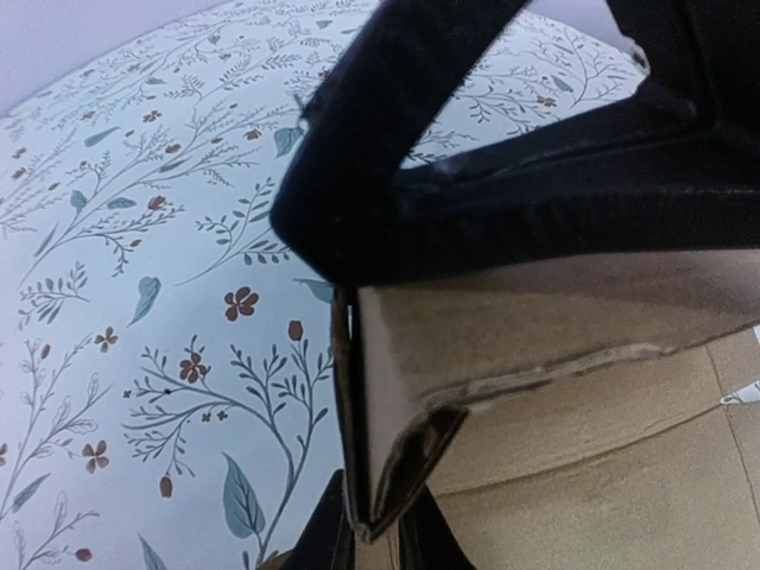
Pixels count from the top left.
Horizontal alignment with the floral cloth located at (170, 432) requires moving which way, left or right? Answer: The answer is left.
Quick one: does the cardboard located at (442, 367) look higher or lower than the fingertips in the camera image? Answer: The cardboard located at (442, 367) is higher in the camera image.
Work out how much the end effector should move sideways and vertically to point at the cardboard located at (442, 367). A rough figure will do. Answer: 0 in to the right and 2 in up, roughly.
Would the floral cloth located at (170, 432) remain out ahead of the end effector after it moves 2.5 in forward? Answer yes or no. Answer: no
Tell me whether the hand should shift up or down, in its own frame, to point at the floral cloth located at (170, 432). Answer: In the gripper frame, the vertical direction toward the floral cloth located at (170, 432) is down.
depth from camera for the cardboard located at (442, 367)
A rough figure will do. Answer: Close to 2 in.
